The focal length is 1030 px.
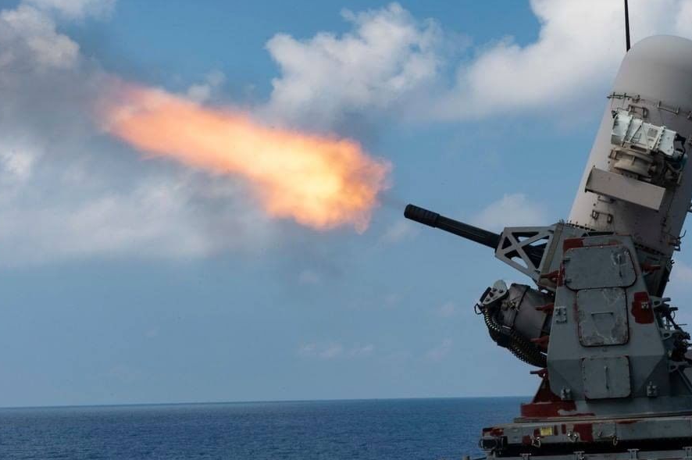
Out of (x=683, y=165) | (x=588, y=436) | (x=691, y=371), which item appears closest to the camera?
(x=588, y=436)

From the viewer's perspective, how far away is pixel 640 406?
11.4m

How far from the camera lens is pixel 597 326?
1165 cm

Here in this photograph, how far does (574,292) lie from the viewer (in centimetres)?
1185

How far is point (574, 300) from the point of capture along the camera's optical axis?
11.8 meters

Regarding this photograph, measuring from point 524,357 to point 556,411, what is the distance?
1933 millimetres

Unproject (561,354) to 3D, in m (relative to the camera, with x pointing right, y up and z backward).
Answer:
(2.47, -1.44, -11.75)

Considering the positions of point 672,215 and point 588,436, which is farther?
point 672,215

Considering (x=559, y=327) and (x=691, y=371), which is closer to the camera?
(x=559, y=327)

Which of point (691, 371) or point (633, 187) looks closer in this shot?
point (633, 187)

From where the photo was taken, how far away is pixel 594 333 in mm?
11643

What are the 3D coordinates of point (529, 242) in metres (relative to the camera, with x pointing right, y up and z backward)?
(2.46, -0.17, -13.67)

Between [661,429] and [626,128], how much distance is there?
4.04 meters

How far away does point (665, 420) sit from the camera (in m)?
10.9

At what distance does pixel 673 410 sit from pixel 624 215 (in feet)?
9.51

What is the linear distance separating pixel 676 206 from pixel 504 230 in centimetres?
228

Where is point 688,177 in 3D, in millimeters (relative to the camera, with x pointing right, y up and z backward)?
(4542, 694, -13506)

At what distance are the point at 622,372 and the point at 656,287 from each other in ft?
6.72

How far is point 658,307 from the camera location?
11.8 m

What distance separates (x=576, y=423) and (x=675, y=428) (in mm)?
1039

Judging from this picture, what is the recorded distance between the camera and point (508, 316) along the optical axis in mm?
13344

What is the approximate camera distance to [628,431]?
10966mm

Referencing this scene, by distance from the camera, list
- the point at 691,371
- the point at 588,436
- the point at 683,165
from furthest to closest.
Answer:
the point at 691,371 > the point at 683,165 > the point at 588,436
